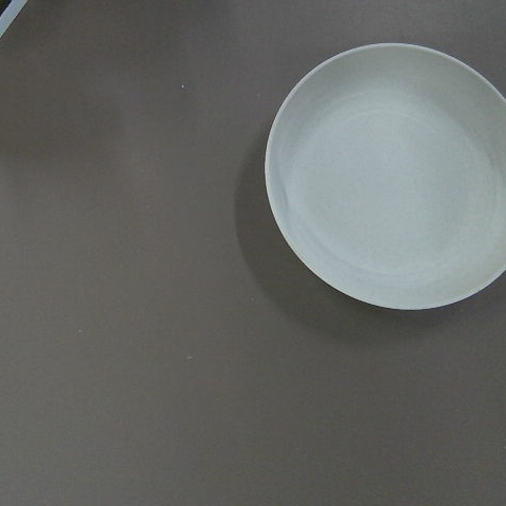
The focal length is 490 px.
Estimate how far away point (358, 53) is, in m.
0.37
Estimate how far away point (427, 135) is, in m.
0.38
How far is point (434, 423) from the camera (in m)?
0.36
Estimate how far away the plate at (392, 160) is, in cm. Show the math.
True size: about 19.9 cm
Opposite edges: (391, 44), (391, 307)
Size in pixels = 307 - 44 = 263 px
Distance from the camera = focal length * true size / size in pixels = 490 * 19.9 / 263 = 37.1 cm
